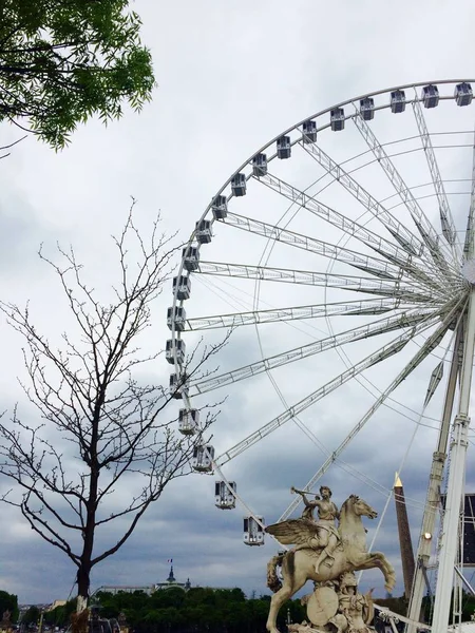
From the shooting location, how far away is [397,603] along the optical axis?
2899 inches

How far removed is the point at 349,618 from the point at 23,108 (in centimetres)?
1523

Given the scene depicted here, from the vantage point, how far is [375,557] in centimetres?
1938

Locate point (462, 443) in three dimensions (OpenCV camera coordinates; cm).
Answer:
(646, 364, 2147)

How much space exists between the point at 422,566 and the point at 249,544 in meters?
5.54

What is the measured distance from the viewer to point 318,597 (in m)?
19.1

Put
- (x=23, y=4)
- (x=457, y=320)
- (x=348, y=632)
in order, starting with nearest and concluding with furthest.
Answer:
(x=23, y=4) < (x=348, y=632) < (x=457, y=320)

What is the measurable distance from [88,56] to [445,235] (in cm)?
2037

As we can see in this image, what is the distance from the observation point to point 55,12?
7.79 m

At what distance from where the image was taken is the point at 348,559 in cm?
1928

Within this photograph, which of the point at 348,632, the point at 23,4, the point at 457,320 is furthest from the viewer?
the point at 457,320

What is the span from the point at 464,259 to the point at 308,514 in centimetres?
1052

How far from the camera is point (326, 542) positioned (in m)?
19.2

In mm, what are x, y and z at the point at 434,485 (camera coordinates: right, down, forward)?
(6347, 5462, 24156)

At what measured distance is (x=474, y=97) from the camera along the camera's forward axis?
98.4 feet

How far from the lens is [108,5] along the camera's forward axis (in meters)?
7.80

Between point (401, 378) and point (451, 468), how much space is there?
4.23 m

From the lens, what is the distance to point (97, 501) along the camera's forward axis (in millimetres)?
8523

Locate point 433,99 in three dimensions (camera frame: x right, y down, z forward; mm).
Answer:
(7750, -8586, 29656)

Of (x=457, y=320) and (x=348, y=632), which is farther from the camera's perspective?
(x=457, y=320)

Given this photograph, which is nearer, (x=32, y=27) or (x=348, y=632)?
(x=32, y=27)

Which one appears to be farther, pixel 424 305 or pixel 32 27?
pixel 424 305

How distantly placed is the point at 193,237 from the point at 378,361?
28.6ft
